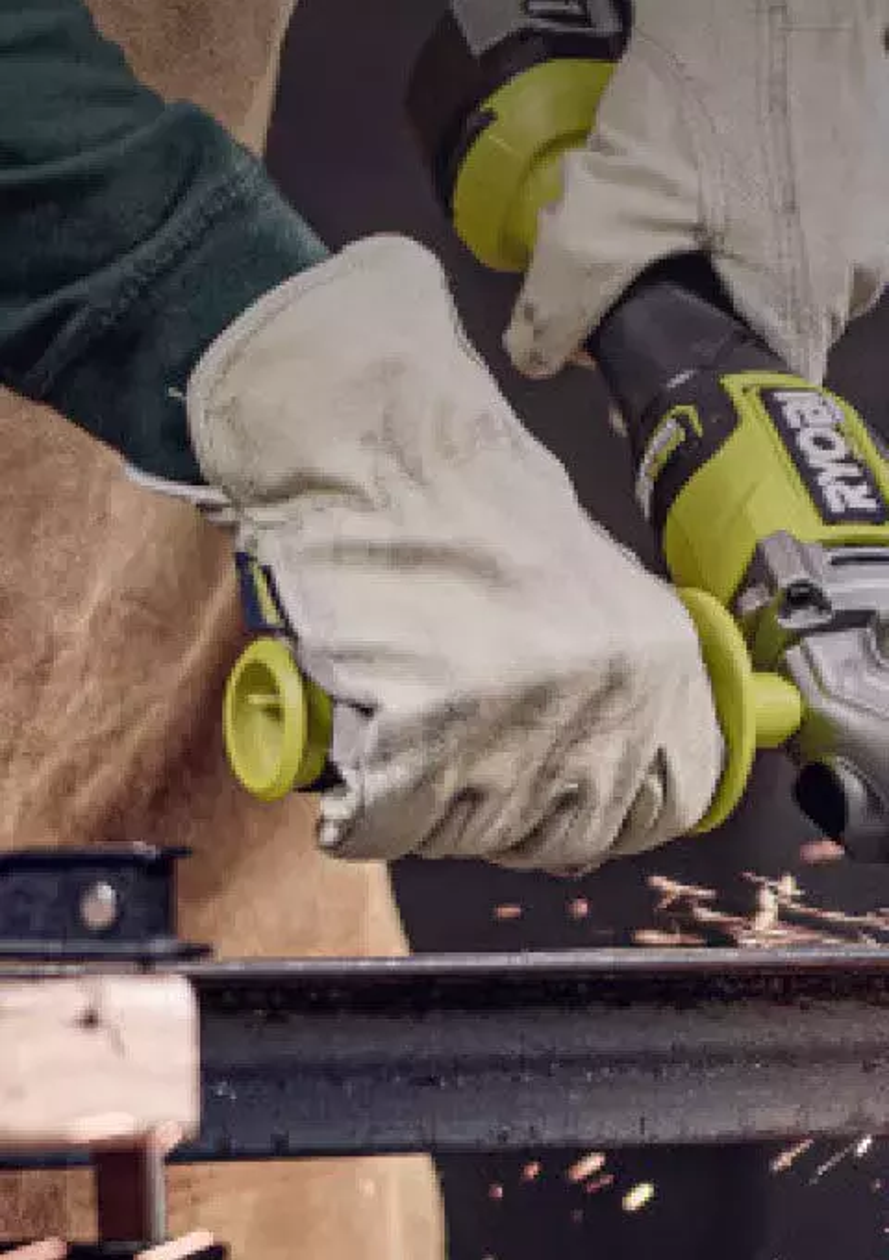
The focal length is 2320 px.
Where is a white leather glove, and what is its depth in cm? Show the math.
Location: (449, 582)
Opposite edges: (271, 293), (604, 855)
Apparent span = sqrt((604 - 271)^2 + (855 - 293)^2) = 653 px
Physical span: about 17.0 cm
Depth = focal length * physical span / apparent span = 2320 * 17.0 / 653 = 60.4 cm
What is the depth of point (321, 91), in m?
0.787
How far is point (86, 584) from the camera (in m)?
0.710
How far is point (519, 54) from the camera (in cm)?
77.7
